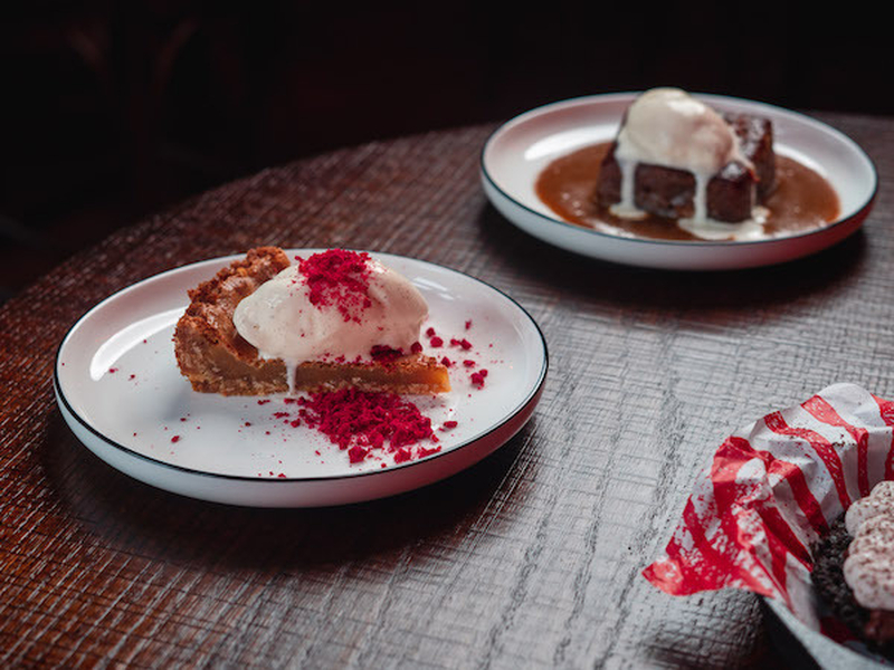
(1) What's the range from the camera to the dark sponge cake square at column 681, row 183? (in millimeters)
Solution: 835
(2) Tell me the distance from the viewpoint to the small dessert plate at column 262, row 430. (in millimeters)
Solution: 637
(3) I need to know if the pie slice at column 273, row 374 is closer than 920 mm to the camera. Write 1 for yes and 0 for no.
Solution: 1
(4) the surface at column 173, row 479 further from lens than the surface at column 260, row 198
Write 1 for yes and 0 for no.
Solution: 0
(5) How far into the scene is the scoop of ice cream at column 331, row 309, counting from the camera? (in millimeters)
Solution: 662
